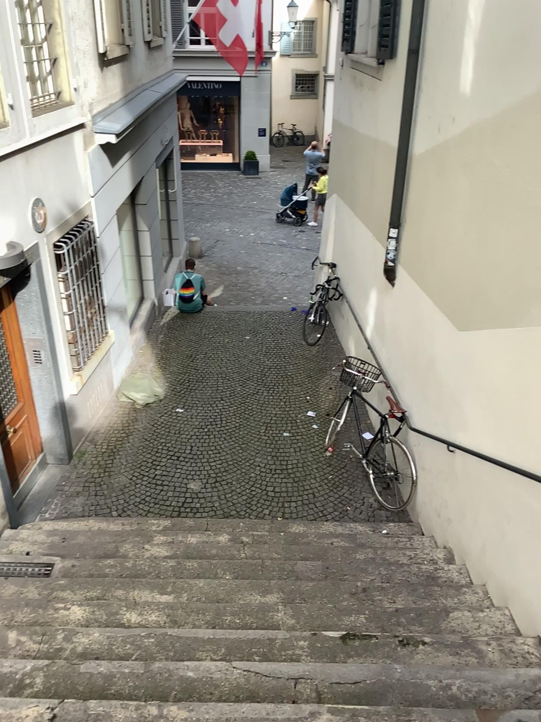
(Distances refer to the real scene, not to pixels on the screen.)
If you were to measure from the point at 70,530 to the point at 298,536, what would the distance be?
5.87ft

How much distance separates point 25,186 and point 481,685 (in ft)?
14.7

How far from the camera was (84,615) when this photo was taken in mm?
3287

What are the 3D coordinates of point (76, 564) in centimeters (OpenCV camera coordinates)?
(-130, 142, 402)

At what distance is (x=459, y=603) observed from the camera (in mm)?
3566

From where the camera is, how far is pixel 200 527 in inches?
191

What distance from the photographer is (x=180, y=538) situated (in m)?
4.57

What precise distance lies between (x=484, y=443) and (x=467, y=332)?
2.52ft

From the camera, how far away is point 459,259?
424 centimetres

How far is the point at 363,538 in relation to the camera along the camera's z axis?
467 cm

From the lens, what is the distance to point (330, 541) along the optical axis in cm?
460

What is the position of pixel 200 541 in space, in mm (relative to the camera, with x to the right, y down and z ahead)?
(-524, 1423, 4527)

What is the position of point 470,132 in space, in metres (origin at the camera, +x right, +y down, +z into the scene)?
(1.33, -1.46, 3.97)

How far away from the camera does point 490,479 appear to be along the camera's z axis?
3885 millimetres

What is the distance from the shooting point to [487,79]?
3723 millimetres

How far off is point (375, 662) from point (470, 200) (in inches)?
114

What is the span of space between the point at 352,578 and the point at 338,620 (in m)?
0.63

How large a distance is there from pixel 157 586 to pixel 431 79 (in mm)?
4167
